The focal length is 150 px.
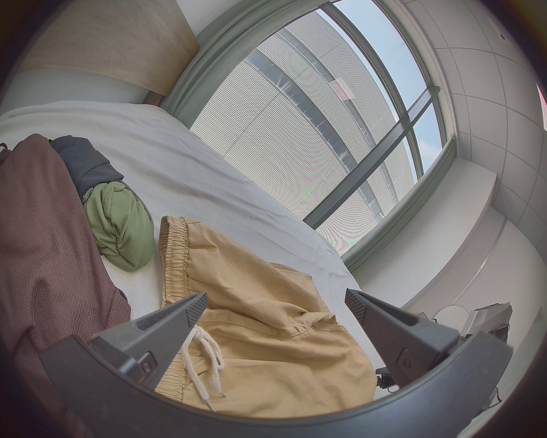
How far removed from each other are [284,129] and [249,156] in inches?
13.70

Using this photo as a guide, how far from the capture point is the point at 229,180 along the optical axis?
0.66 meters

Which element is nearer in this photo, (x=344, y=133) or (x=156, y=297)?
(x=156, y=297)

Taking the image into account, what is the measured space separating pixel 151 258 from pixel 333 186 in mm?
1529

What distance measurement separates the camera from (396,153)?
1253 millimetres

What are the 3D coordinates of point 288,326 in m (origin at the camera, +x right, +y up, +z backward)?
(0.025, -0.175, -0.207)

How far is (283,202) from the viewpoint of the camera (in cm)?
139.2

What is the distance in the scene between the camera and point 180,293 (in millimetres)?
147

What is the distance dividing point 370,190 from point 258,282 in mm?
1647

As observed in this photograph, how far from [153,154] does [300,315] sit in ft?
1.79

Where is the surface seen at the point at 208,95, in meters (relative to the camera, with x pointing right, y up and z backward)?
(-0.411, 0.789, -0.728)

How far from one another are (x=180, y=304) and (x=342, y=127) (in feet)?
4.98

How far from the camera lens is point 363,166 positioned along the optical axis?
4.227ft

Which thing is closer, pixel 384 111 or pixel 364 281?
pixel 384 111

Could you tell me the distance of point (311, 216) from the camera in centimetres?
150.3

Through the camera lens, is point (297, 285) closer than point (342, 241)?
Yes

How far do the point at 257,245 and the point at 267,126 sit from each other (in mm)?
984

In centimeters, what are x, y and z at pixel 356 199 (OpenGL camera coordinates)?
(87.8, 20.4, -142.5)

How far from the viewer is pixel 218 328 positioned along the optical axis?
15.0 centimetres

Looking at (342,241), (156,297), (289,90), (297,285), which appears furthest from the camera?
(342,241)

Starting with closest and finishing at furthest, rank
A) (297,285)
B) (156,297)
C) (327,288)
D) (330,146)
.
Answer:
(156,297) < (297,285) < (327,288) < (330,146)

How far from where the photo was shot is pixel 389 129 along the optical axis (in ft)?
3.92

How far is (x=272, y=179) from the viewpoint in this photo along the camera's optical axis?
1250mm
